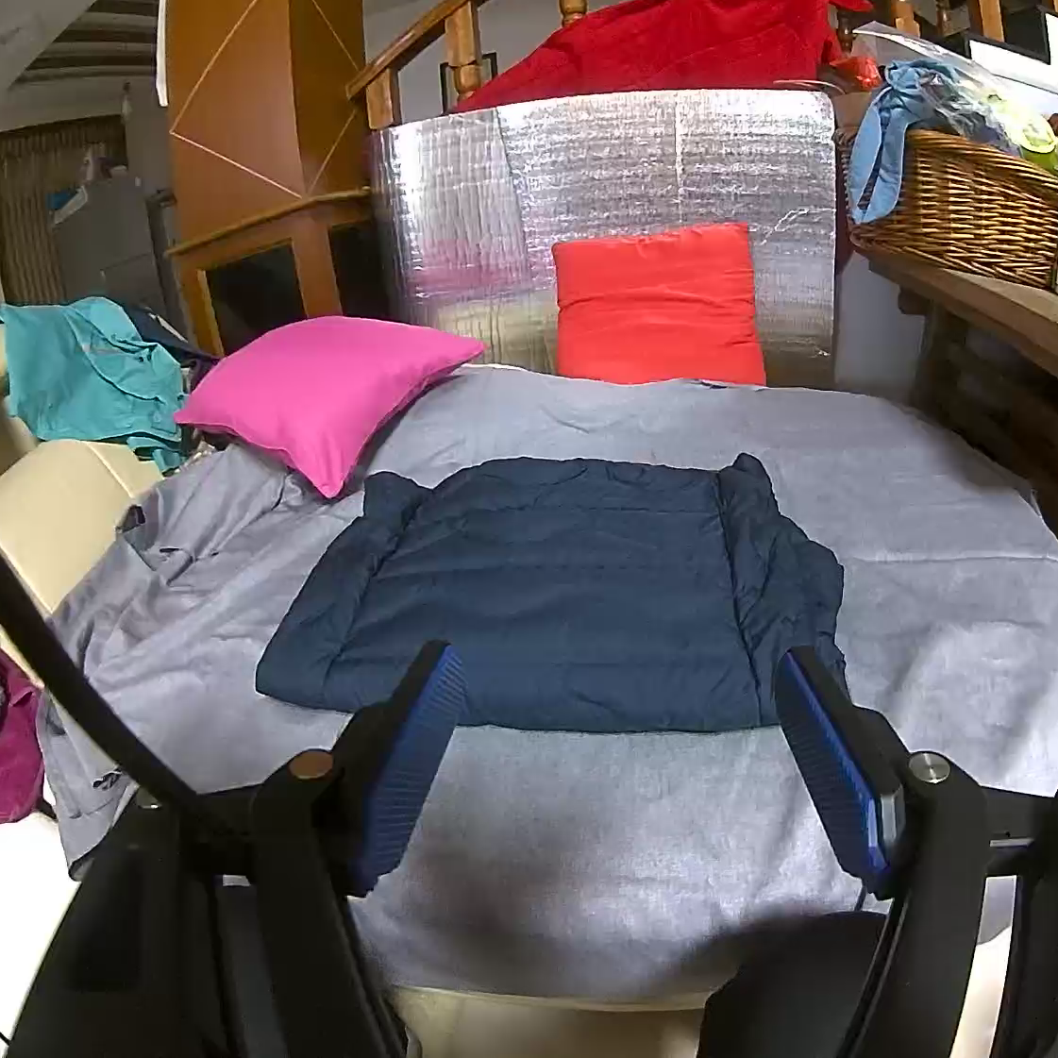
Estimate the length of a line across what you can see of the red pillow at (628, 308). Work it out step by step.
Physical span ≈ 39.1 cm
Edges: (559, 312), (754, 302)
Span in the image = √((754 − 559)² + (312 − 302)²) = 195 px
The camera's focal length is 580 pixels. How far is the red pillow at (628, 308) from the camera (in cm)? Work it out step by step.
Distance = focal length × physical span ÷ span in the image = 580 × 39.1 ÷ 195 = 116.3 cm
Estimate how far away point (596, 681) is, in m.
0.407
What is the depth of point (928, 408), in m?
1.238
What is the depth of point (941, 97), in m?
0.570
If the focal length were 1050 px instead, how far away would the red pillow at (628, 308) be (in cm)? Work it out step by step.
Distance = focal length × physical span ÷ span in the image = 1050 × 39.1 ÷ 195 = 210.5 cm
